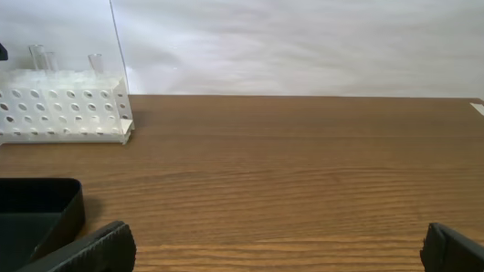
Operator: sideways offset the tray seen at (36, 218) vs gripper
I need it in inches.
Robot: That's 10.5 in to the left.
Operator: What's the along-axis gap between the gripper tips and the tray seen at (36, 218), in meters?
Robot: 0.136 m more.
